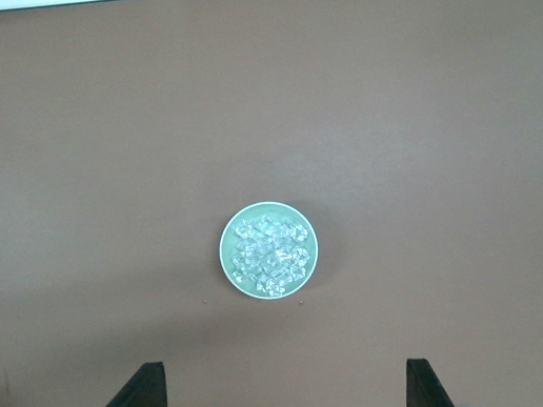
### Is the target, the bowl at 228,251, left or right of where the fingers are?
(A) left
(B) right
(A)

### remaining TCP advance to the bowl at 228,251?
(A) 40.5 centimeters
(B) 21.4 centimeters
(A)

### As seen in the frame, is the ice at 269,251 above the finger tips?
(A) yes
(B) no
(A)

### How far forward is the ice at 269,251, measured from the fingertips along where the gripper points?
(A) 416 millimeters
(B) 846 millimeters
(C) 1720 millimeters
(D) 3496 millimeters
(A)

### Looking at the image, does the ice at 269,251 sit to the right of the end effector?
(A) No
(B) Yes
(A)

